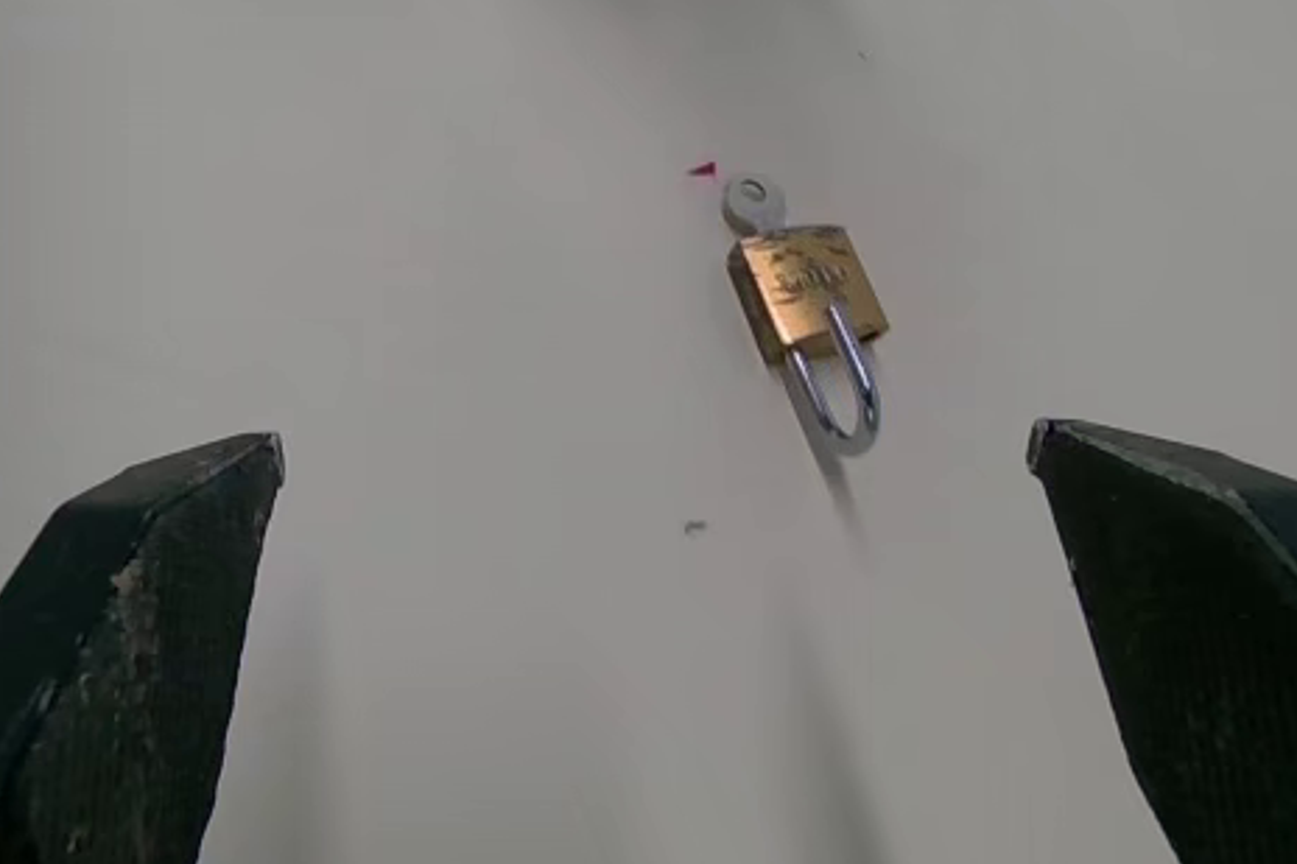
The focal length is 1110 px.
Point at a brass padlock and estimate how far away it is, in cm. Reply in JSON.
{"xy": [800, 281], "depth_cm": 20.4}
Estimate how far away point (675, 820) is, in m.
0.17
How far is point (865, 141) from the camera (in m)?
0.24
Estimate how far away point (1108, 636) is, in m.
0.09
